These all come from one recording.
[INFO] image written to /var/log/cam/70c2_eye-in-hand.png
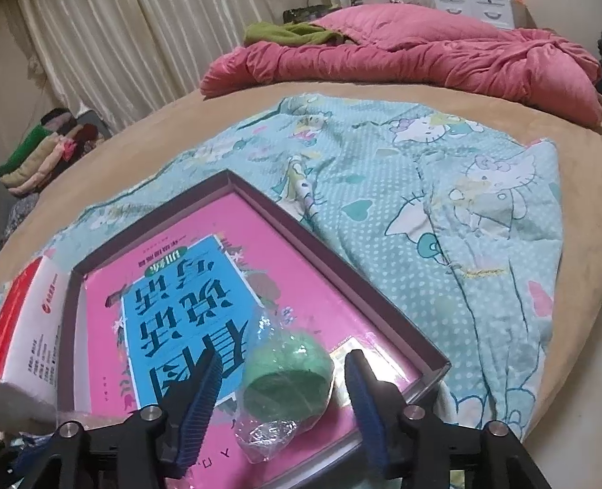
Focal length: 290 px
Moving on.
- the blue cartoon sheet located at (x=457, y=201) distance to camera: 22 centimetres.
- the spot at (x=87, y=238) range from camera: 42 centimetres.
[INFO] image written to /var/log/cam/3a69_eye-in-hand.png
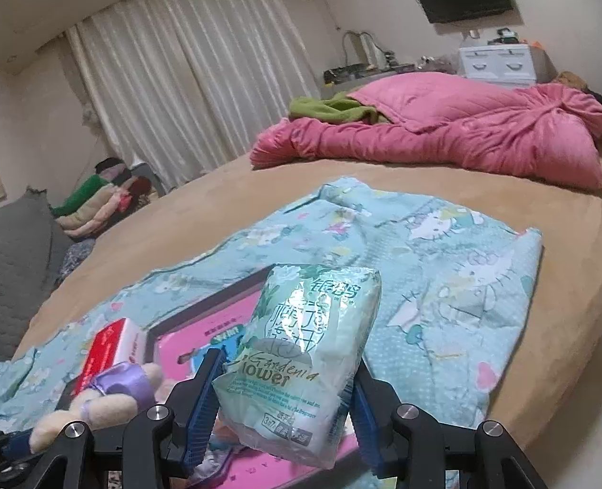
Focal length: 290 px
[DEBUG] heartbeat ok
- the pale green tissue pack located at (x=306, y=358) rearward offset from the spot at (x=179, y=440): 3 centimetres.
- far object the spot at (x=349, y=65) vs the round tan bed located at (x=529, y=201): The spot at (x=349, y=65).
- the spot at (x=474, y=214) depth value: 40 centimetres.
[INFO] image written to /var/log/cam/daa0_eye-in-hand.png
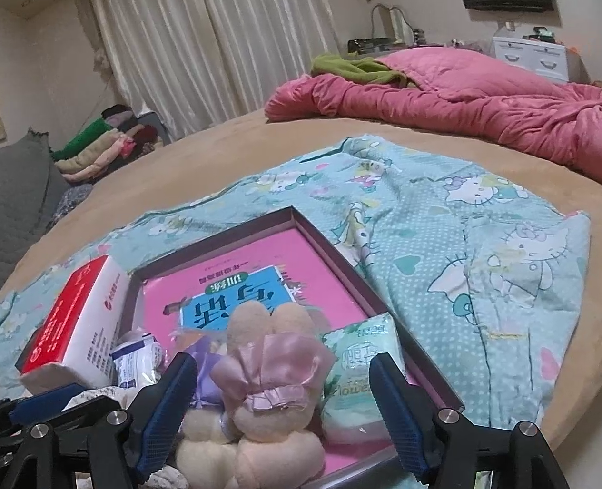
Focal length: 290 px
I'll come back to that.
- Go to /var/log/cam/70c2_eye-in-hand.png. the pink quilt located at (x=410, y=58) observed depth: 50 centimetres.
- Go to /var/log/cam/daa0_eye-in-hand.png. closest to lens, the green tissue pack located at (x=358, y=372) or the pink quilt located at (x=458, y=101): The green tissue pack.
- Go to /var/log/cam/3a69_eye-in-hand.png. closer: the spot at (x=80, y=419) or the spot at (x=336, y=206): The spot at (x=80, y=419).
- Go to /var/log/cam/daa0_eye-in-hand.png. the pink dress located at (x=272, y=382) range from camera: 13 centimetres.
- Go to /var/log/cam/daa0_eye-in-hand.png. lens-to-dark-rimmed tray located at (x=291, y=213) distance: 37 centimetres.
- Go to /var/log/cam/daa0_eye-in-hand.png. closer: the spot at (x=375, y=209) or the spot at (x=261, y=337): The spot at (x=261, y=337).
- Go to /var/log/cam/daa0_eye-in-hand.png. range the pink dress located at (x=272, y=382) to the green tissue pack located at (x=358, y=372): 5 centimetres.
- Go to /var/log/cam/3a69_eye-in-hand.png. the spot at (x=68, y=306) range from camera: 74 centimetres.
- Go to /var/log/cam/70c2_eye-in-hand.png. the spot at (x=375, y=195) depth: 26 centimetres.
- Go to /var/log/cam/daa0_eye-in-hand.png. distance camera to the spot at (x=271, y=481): 11 centimetres.
